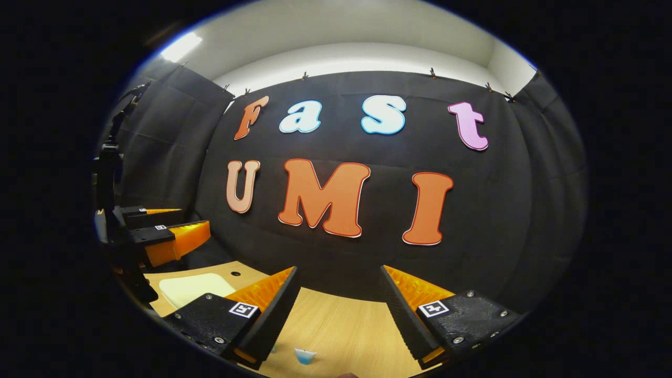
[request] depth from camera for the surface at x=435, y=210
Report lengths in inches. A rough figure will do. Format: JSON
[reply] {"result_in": 20}
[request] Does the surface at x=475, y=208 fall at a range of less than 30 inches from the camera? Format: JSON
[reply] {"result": true}
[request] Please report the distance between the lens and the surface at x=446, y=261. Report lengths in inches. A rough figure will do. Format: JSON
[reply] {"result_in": 20}
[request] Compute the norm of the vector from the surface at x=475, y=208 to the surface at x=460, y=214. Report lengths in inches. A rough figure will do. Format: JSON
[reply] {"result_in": 3}
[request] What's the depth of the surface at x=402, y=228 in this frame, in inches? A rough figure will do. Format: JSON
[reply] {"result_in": 21}
